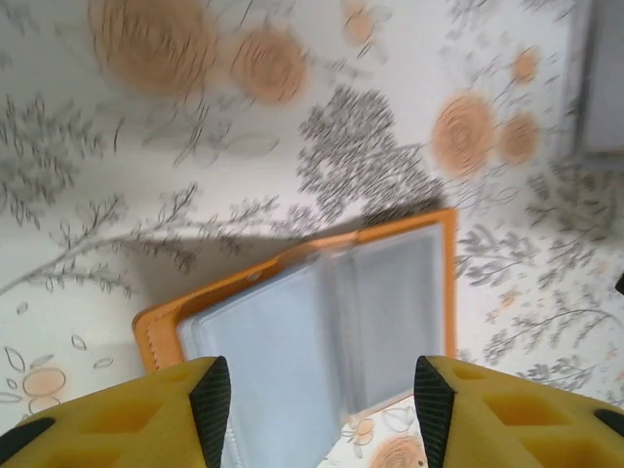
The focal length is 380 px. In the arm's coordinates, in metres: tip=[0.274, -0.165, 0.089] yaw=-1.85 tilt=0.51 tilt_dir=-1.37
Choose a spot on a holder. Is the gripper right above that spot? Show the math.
Holder: pixel (322, 302)
Where the gripper would land: (253, 295)
Offset right in the picture: about 0.037 m
Offset up in the picture: about -0.016 m
Picture right, in the arm's axes = (cos(yaw), sin(yaw)) = (cos(-1.85), sin(-1.85)) = (-0.276, -0.961)
Picture up, in the arm's axes = (-sin(yaw), cos(yaw)) = (0.961, -0.276)
Move = offset right * picture right + offset up * picture up = 0.037 * (-0.276, -0.961) + (-0.016) * (0.961, -0.276) = (-0.026, -0.031) m
New position = tip + move = (0.274, -0.165) + (-0.026, -0.031) = (0.248, -0.196) m
Distance to move = sqrt((-0.026)^2 + (-0.031)^2) = 0.040 m
Lined up (within 0.02 m)? 0.040 >= 0.02, so no
